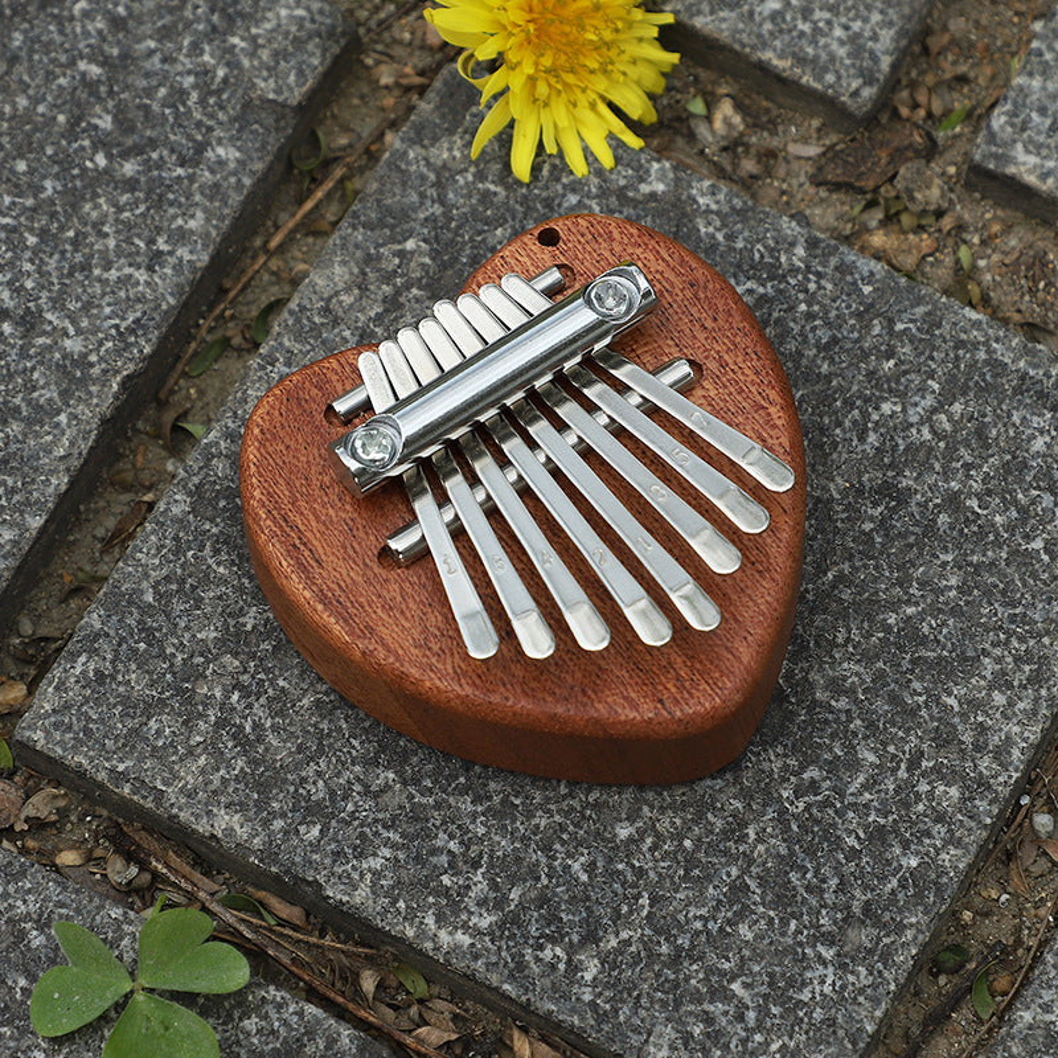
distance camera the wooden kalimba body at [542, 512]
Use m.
0.298 m
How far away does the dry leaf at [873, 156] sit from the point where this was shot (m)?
0.360 m
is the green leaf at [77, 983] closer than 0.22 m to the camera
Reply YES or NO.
NO
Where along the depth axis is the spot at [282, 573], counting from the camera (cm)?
29.6 cm
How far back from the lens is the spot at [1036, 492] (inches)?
12.7 in
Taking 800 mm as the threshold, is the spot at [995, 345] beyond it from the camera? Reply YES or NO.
NO
